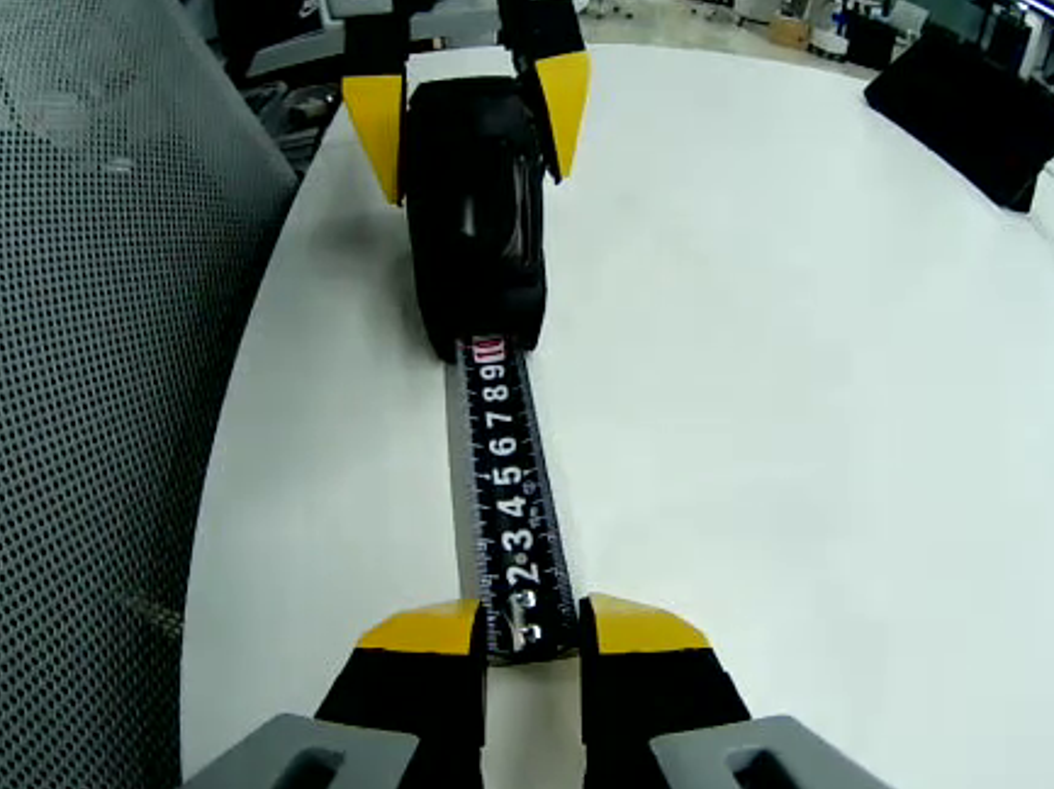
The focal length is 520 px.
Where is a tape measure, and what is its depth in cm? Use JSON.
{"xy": [524, 575], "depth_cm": 12.6}
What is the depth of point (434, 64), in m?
0.438
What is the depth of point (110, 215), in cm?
15.3
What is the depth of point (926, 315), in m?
0.204
